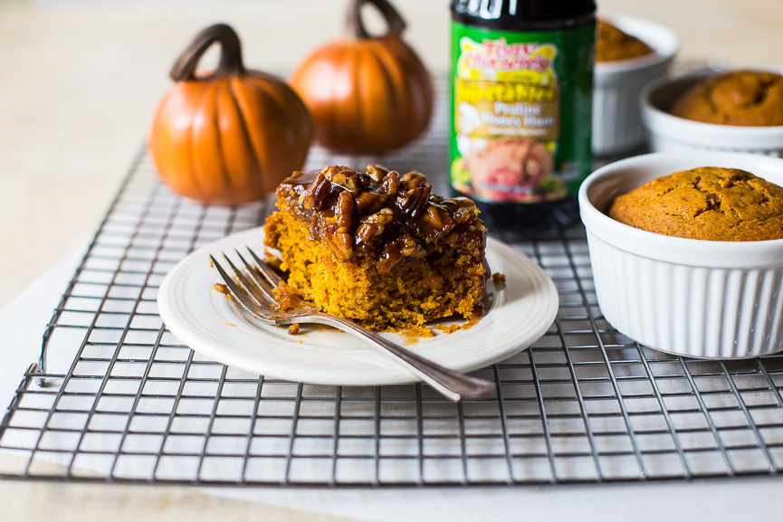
Looking at this photo, what's the depth of the decorative orange pumpkin at (227, 127)? Roughly is fine.
Approximately 57 cm.

What depth would a depth sensor at the camera report for the silver fork? Roughly is fine.
Approximately 45 cm.

What distance separates point (507, 20) from the camera? Roughly is fine.
Approximately 52 cm.

